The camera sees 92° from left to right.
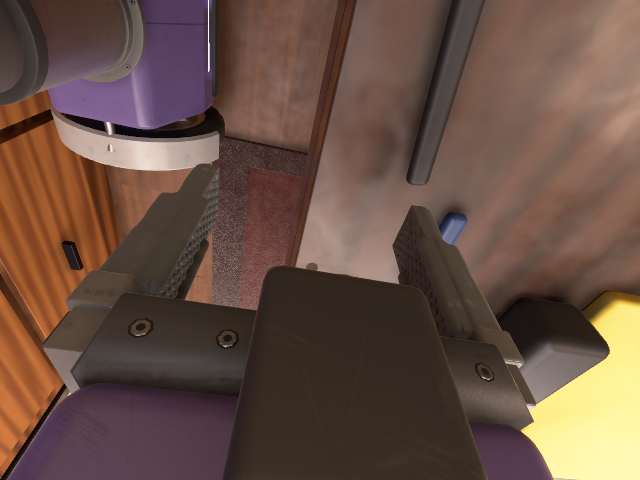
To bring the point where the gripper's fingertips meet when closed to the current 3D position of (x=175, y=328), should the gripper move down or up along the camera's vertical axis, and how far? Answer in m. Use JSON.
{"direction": "down", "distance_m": 0.035}

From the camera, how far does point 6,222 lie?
658 mm

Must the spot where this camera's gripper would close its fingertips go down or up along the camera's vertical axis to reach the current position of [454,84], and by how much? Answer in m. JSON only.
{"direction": "up", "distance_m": 0.061}

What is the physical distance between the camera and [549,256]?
23.3 centimetres

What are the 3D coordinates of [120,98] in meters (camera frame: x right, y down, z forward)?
(-0.346, -0.246, 0.533)

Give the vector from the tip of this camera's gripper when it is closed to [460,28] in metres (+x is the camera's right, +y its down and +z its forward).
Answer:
(0.066, -0.079, -0.021)

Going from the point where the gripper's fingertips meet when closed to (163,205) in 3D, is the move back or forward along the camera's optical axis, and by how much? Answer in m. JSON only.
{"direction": "back", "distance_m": 0.047}

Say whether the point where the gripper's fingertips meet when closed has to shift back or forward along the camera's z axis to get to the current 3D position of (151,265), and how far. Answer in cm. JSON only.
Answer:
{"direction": "back", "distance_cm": 6.8}

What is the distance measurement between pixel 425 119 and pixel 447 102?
0.042 ft

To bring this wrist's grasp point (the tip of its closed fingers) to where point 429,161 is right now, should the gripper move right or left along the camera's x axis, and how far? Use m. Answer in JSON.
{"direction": "right", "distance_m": 0.066}

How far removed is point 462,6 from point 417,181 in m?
0.084

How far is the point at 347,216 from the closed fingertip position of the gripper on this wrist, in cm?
5.9

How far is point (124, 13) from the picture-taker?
0.442 meters

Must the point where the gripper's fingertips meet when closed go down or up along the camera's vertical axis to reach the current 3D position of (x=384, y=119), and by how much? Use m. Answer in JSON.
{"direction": "up", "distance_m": 0.051}

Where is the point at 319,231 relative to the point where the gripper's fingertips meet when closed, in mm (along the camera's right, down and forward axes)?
(3, 10, 63)

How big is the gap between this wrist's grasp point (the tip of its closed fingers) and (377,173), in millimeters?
58

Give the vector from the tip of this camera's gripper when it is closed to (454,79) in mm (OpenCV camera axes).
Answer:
(69, -63, -8)

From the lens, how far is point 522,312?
0.812 feet

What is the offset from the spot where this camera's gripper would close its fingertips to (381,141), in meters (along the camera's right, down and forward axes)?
(0.039, -0.042, 0.021)
